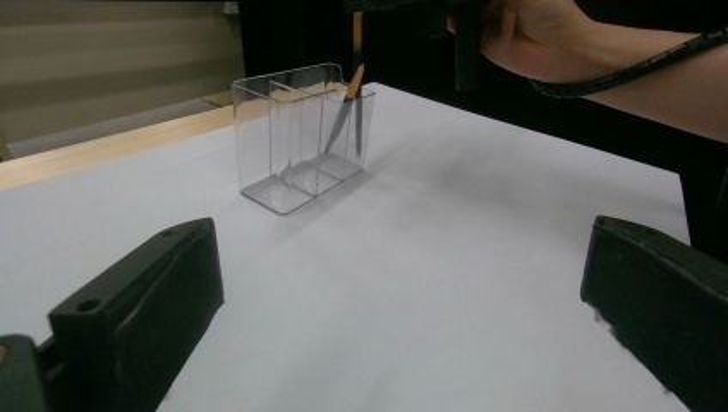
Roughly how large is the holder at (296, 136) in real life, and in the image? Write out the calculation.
Real size ≈ 12.5 cm
Edges: (301, 68), (309, 200)
Apparent size = √((309 - 301)² + (200 - 68)²) = 132 px
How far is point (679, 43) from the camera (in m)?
0.27
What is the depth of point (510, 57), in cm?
33.4
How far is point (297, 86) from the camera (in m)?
0.35
